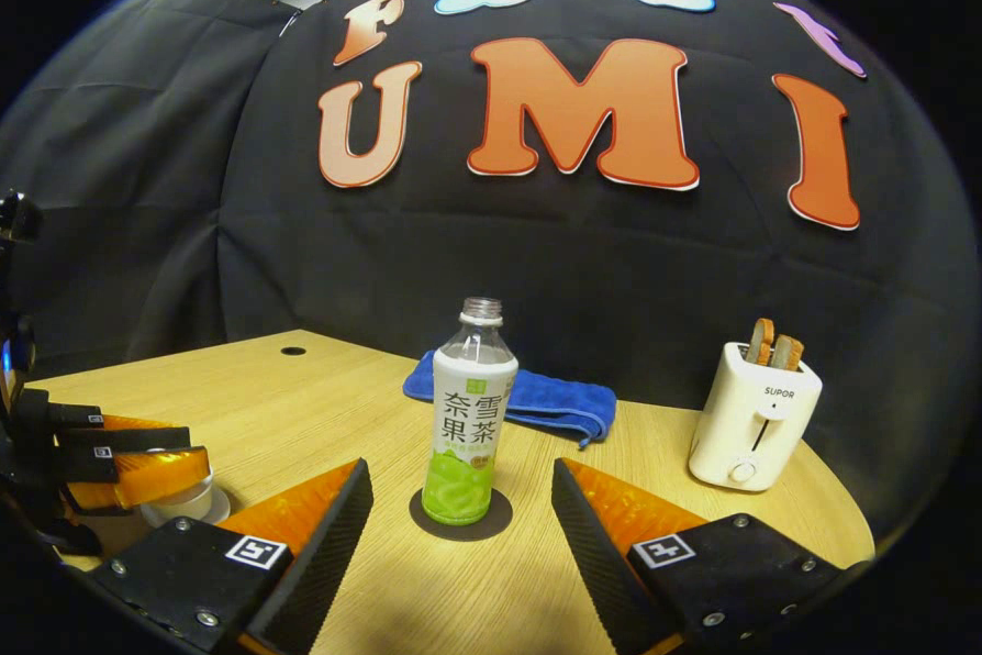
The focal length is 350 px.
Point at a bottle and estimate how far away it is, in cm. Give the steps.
Pixel: (468, 415)
Opposite edges: (434, 410), (505, 414)
Apparent span = √((505 − 434)² + (414 − 410)²) = 71 px
Actual span ≈ 4.8 cm
Distance = focal length × actual span / apparent span = 350 × 4.8 / 71 = 23.7 cm
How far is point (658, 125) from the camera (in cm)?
36.4
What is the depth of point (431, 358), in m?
0.566
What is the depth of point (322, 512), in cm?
9.3
